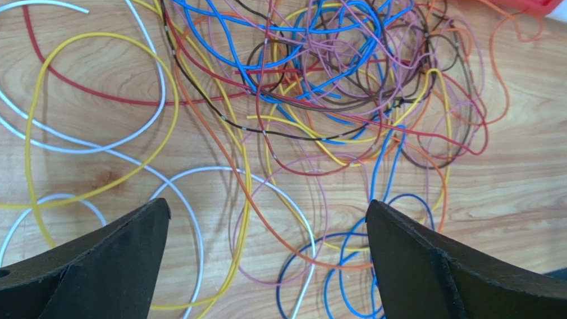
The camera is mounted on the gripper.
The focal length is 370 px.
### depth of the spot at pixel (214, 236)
0.223 meters

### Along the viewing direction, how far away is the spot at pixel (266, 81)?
0.238 meters

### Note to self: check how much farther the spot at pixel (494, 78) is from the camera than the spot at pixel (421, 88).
0.050 meters

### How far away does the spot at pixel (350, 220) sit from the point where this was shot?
0.273 meters

